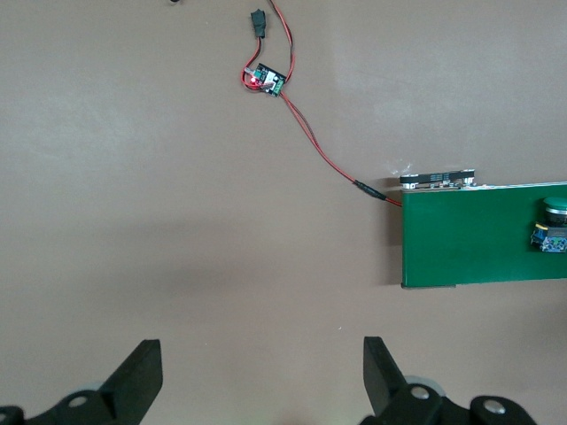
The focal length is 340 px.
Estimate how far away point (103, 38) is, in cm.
54.7
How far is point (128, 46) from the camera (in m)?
0.548
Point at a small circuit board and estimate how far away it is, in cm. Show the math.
Position in the image: (267, 75)
Endpoints: (253, 72), (281, 87)
Apparent span = √((281 - 253)² + (87 - 72)²) = 32 px
Real span ≈ 5.0 cm
Distance = focal length · real span / apparent span = 340 · 5.0 / 32 = 53.1 cm
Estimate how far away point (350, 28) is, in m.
0.534
